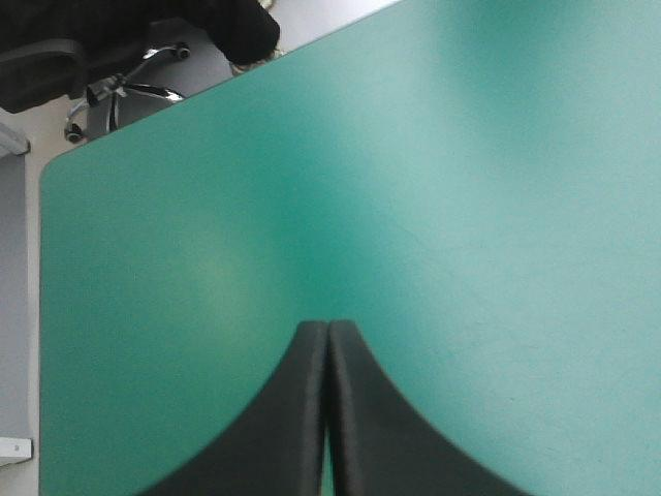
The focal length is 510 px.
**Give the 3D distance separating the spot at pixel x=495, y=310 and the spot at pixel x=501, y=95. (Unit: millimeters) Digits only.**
226

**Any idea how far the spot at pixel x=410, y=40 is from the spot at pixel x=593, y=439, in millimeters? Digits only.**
437

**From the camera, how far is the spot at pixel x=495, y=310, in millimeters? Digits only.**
437

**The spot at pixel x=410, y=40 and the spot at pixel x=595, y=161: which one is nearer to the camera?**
spot at pixel x=595, y=161

